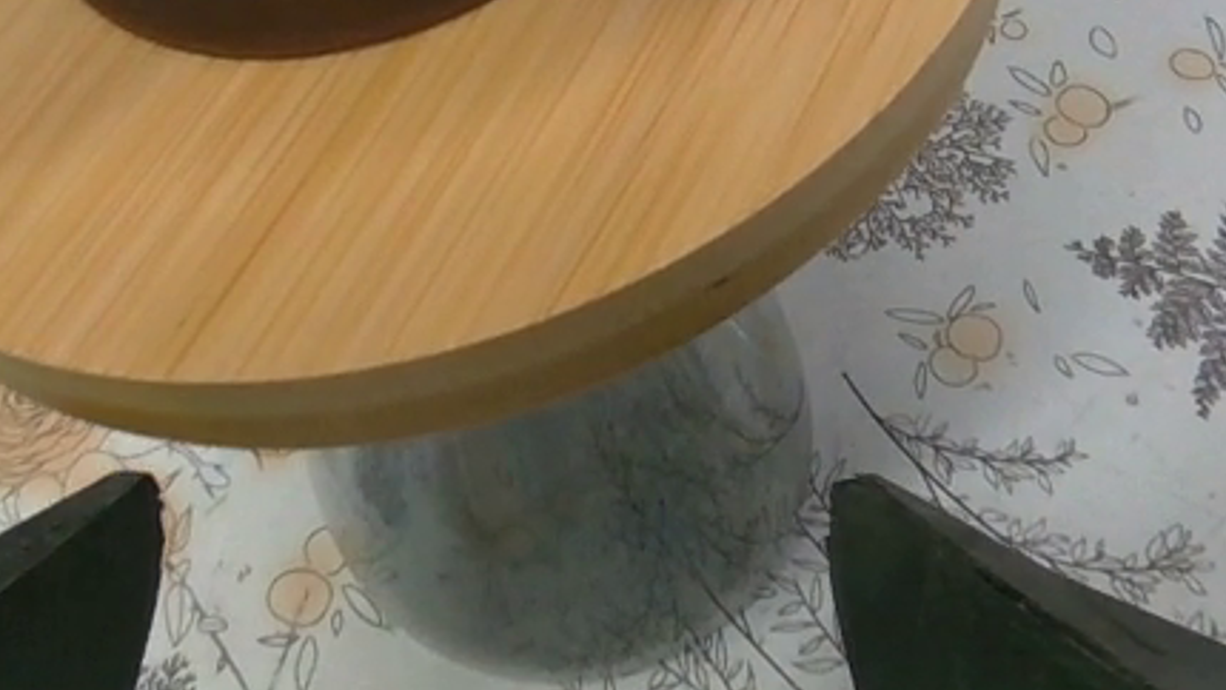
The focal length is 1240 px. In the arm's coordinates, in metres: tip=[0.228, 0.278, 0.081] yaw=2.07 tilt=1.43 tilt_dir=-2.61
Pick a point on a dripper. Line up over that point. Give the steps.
Dripper: at (420, 143)
Spot straight below the gripper: (489, 505)
Offset right in the image ≈ 0.009 m (as if seen from straight overhead; perspective puts the point's pixel left of the landing spot)
Offset up in the image ≈ 0.000 m
Image right, in the arm's axes = (cos(yaw), sin(yaw)) = (cos(2.07), sin(2.07)) = (-0.479, 0.878)
Image up, in the arm's axes = (-sin(yaw), cos(yaw)) = (-0.878, -0.479)
Move = offset right × image right + offset up × image up = 0.009 × (-0.479, 0.878) + 0.000 × (-0.878, -0.479) = (-0.004, 0.008) m
Goal = tip + move = (0.228, 0.278) + (-0.004, 0.008) = (0.224, 0.286) m
Length of the move = √((-0.004)² + 0.008²) = 0.009 m
Lined up before moving (within 0.02 m)? 0.009 < 0.02, so yes
